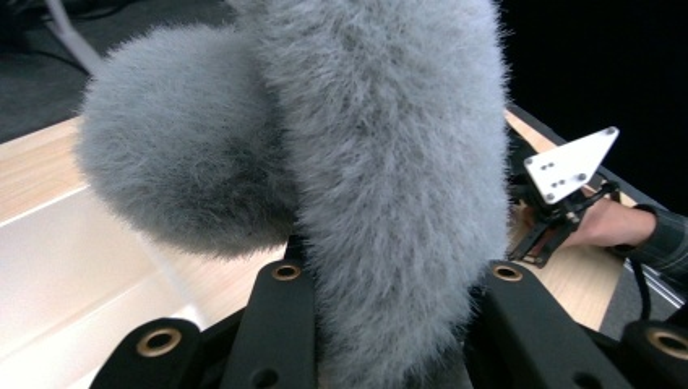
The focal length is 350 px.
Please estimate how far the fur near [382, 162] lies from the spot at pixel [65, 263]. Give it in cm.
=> ~27.2 cm
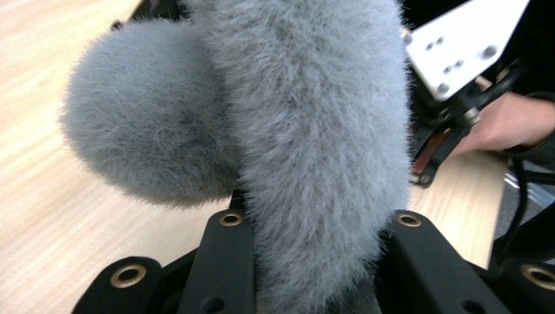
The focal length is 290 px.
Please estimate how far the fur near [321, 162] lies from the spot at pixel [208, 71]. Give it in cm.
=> ~4.2 cm
